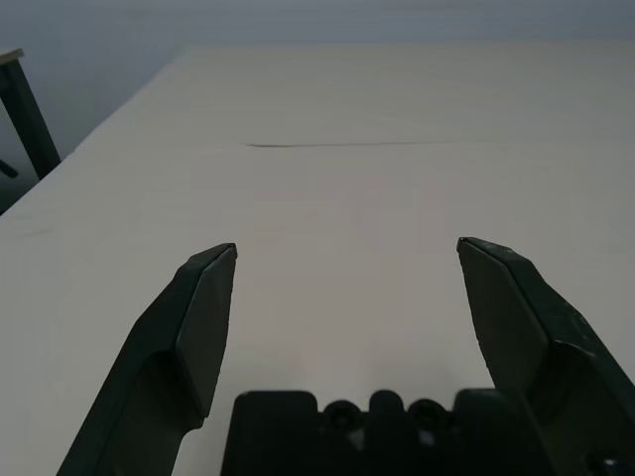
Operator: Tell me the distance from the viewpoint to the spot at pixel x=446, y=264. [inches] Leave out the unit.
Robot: 9.5
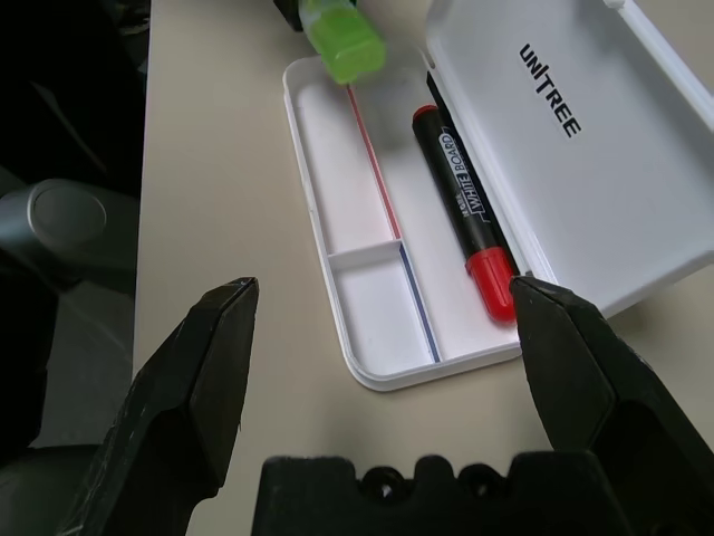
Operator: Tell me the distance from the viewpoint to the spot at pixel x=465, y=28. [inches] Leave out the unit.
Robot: 9.3
